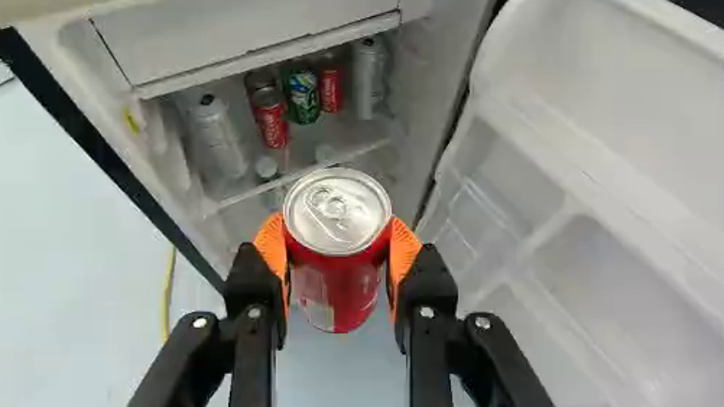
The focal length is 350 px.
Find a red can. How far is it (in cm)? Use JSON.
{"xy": [335, 209], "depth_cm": 16.7}
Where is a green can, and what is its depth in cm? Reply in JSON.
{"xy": [301, 84], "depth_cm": 60.3}
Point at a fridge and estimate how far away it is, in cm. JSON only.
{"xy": [577, 130], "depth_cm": 34.6}
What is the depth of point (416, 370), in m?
0.11
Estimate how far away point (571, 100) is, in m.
0.34
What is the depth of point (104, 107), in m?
0.30
